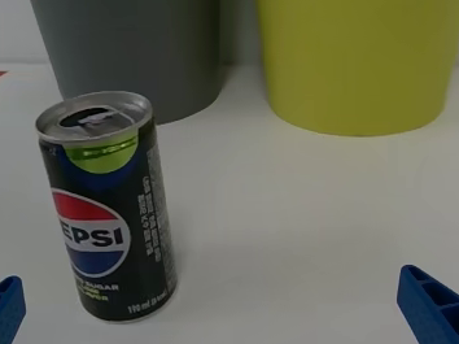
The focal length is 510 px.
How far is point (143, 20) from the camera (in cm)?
41.3
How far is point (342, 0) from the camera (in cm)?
35.8
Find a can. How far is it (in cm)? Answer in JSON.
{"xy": [104, 173], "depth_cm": 21.3}
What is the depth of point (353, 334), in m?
0.237
